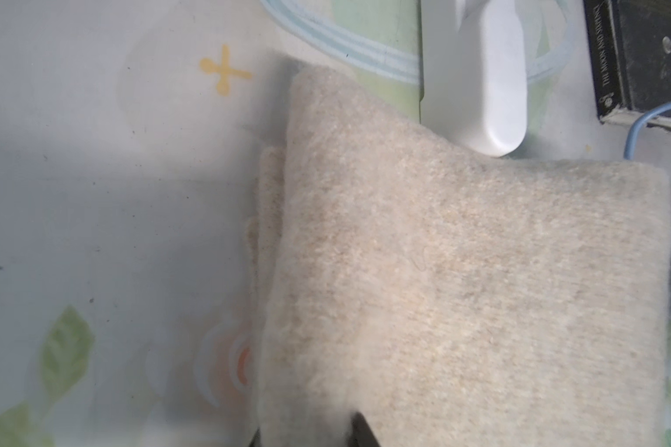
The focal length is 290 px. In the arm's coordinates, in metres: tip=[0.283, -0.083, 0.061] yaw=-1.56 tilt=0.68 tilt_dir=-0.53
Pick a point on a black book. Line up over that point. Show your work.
Black book: pixel (647, 67)
Where the gripper would land: (273, 374)
Error right in the picture ≈ 0.315 m
Error up in the picture ≈ 0.211 m
Picture right, in the arm's axes = (cos(yaw), sin(yaw)) = (cos(-1.56), sin(-1.56)) = (0.011, -1.000)
Picture up, in the arm's axes = (-sin(yaw), cos(yaw)) = (1.000, 0.011)
Move = error right × picture right + error up × picture up = 0.315 × (0.011, -1.000) + 0.211 × (1.000, 0.011) = (0.214, -0.313) m
Goal = tip + move = (0.283, -0.083) + (0.214, -0.313) = (0.497, -0.396) m
Length of the move = √(0.214² + (-0.313)²) = 0.379 m
Lined up before the move (within 0.02 m)? 0.379 ≥ 0.02, so no
